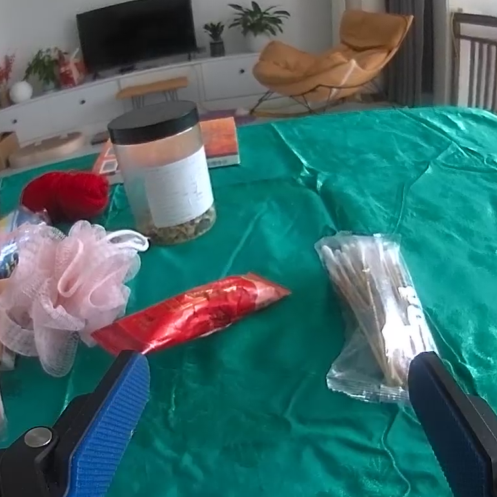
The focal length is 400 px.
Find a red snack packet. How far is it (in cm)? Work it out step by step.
Location: (202, 310)
Opposite edges: (182, 293), (199, 337)
Span in pixels = sqrt((199 - 182)^2 + (337 - 293)^2) = 47 px
True span: about 2.9 cm
Distance = focal length * true span / span in pixels = 400 * 2.9 / 47 = 24.7 cm
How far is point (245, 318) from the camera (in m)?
0.269
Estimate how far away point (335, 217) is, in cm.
36.9
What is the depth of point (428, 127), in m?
0.587
